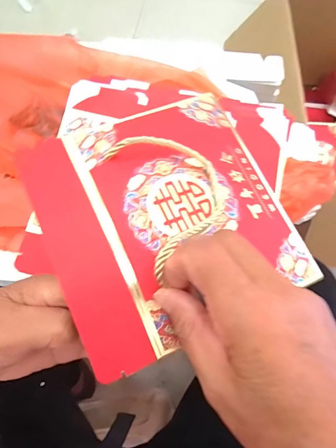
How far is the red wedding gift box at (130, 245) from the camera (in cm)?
22.6
